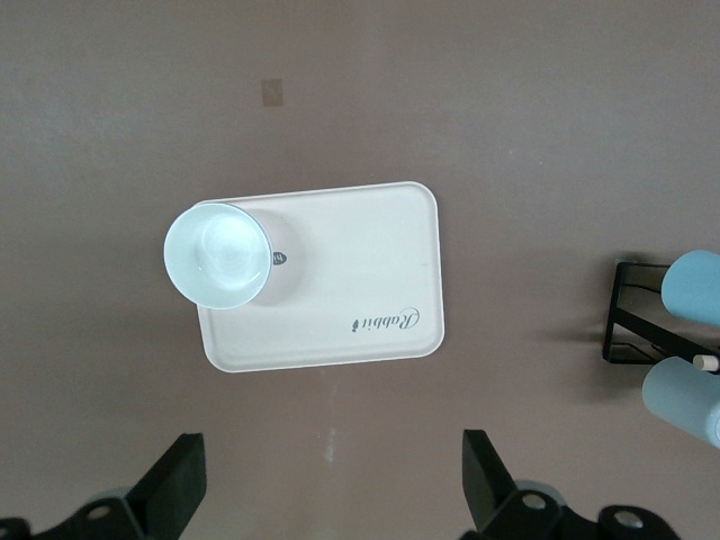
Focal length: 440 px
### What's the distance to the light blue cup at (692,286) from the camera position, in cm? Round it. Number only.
43

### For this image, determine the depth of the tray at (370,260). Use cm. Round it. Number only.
54

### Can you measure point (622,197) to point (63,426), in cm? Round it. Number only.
78

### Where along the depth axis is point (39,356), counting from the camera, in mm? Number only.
561

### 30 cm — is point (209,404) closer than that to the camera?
no

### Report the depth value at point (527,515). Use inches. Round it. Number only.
4

